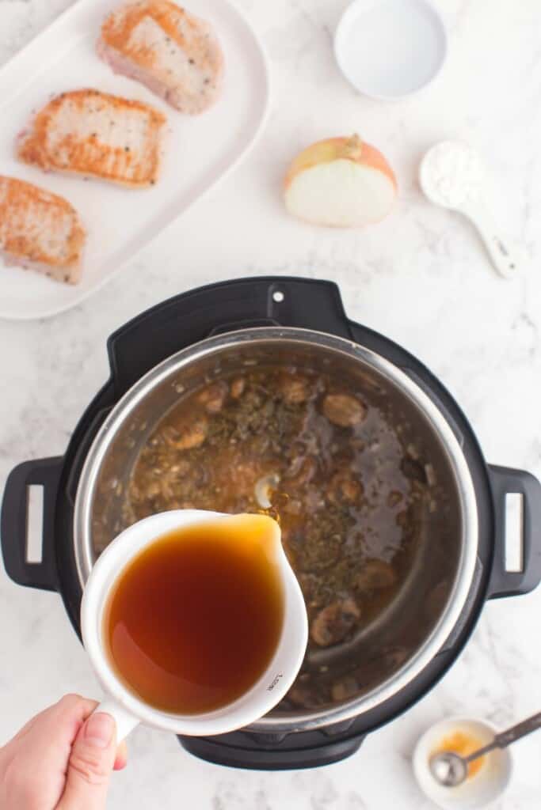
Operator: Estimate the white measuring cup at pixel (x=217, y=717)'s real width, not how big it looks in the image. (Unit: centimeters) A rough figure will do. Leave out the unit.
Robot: 12
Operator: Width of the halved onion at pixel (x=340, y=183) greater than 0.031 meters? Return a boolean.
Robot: True
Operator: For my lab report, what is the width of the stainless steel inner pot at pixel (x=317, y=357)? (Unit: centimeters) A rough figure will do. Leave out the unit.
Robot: 24
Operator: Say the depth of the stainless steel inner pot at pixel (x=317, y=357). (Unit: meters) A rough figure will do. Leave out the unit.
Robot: 0.84
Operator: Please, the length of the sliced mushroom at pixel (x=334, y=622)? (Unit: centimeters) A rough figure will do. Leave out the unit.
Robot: 4
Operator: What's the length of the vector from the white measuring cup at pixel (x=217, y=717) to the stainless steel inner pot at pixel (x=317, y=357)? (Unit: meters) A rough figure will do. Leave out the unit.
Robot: 0.24
